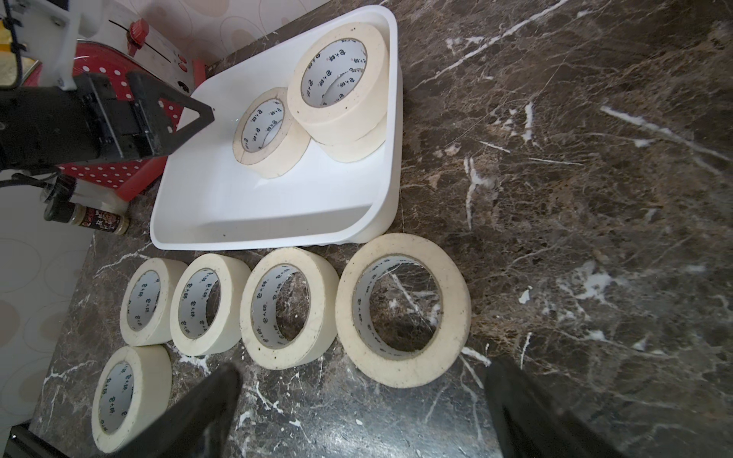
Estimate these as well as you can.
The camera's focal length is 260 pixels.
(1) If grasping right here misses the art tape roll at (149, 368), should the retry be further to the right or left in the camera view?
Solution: Left.
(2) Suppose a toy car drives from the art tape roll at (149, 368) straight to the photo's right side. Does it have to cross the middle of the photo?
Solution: Yes.
